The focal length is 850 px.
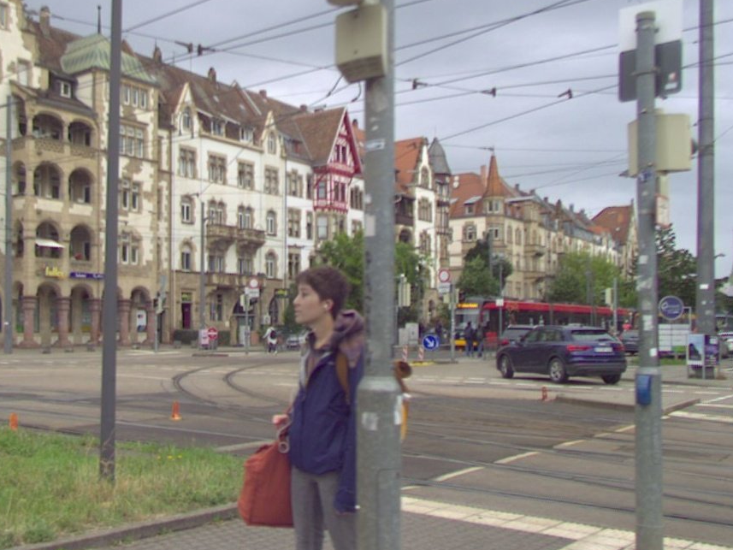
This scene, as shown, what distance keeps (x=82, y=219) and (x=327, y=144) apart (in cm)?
3065

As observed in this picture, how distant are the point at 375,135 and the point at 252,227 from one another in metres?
67.7

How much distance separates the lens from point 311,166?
77.6m

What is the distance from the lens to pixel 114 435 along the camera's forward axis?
11.6 meters

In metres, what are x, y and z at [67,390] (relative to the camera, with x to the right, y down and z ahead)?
(-7.26, 2.72, 19.81)

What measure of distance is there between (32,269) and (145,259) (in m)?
9.34

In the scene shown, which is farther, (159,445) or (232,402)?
(232,402)

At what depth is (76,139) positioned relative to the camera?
178 ft

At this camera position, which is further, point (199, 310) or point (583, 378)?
point (199, 310)

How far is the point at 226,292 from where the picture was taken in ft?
218

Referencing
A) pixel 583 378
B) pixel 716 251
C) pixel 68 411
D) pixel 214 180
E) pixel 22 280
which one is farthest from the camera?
pixel 214 180

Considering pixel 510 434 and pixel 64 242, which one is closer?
pixel 510 434

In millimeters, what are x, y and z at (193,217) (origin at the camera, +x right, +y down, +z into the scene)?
(-13118, -4282, 63770)

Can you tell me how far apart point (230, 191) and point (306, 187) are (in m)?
10.9

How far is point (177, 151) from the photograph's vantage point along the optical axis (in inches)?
2458

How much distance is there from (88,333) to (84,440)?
154ft

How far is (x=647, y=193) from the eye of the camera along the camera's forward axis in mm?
39176

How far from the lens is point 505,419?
15.3m

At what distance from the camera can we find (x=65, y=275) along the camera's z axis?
5062cm

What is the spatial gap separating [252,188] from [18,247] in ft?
79.2

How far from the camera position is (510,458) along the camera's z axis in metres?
10.5

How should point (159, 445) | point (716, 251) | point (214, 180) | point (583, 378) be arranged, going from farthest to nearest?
point (214, 180)
point (716, 251)
point (583, 378)
point (159, 445)

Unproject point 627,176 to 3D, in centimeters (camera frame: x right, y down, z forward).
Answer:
(1091, -405, 3957)
